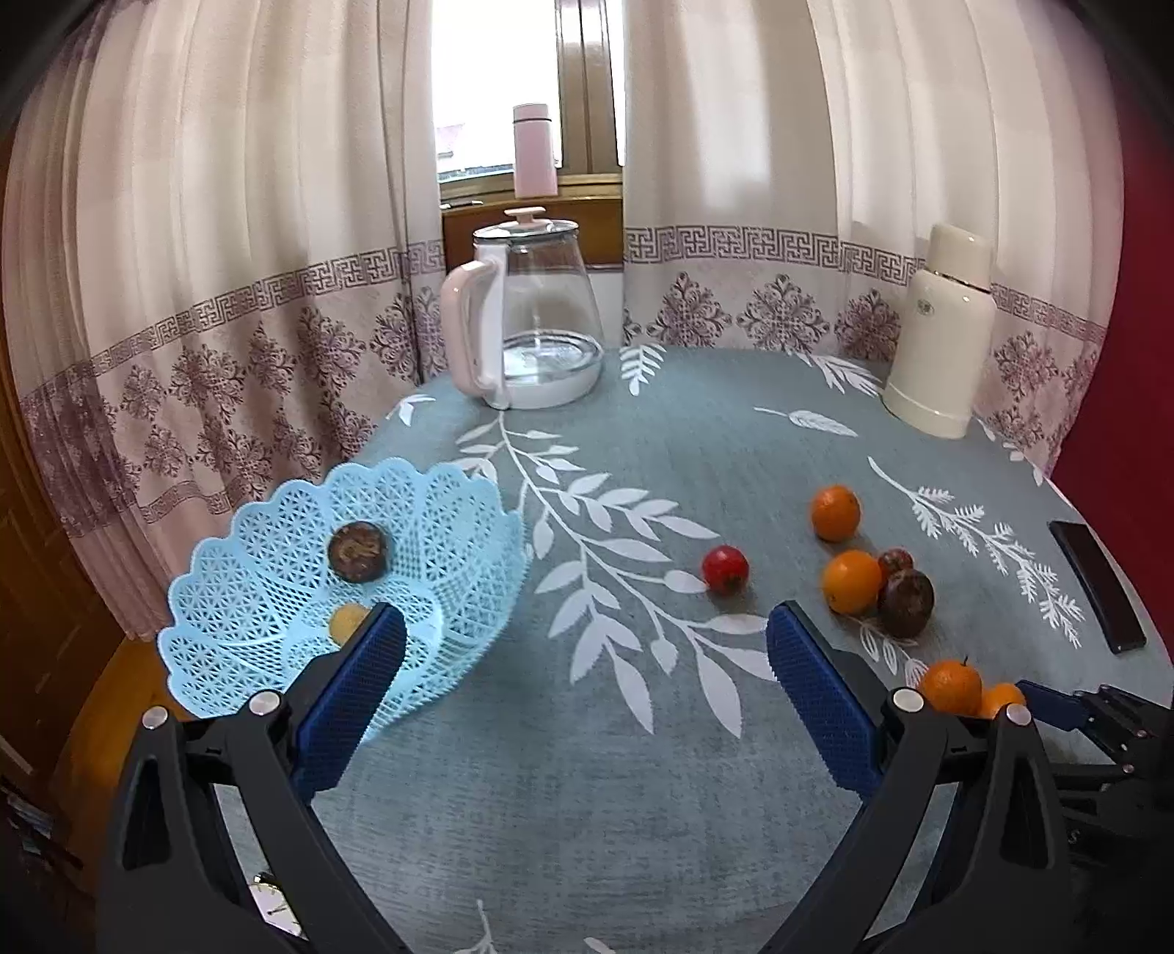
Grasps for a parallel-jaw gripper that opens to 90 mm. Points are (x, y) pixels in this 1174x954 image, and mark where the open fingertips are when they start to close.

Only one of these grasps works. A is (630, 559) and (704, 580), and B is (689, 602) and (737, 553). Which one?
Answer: B

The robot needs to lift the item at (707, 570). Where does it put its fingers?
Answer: [[684, 570], [760, 589]]

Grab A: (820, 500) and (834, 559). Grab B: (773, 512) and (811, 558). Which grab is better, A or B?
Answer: A

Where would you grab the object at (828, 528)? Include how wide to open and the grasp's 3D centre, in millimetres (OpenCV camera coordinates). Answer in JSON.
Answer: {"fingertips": [[796, 530], [862, 526]], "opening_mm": 59, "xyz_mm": [180, 34, 292]}

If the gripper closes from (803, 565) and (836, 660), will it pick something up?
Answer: No

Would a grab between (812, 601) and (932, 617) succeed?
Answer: Yes

